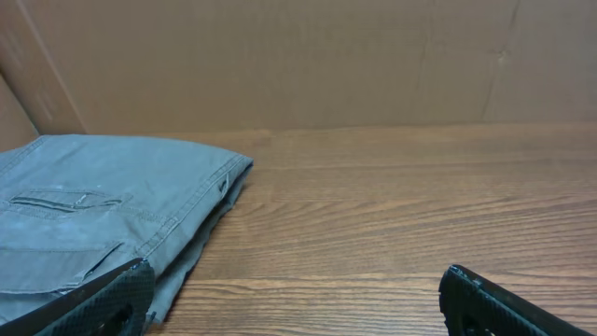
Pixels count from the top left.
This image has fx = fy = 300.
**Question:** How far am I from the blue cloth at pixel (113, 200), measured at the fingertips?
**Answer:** 28.1 cm

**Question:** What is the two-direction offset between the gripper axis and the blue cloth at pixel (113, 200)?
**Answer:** left by 18.9 cm, then down by 9.0 cm

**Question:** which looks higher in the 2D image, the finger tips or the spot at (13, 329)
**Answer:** the finger tips

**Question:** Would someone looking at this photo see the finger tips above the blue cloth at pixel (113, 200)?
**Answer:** no

